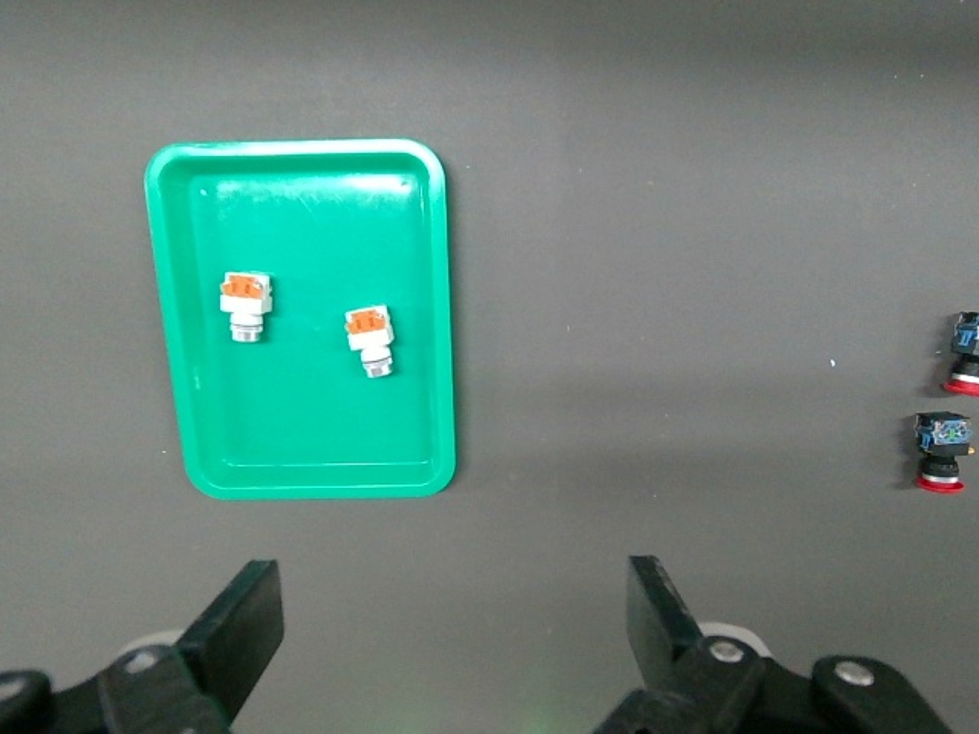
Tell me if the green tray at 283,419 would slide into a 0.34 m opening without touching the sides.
yep

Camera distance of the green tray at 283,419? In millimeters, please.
592 mm

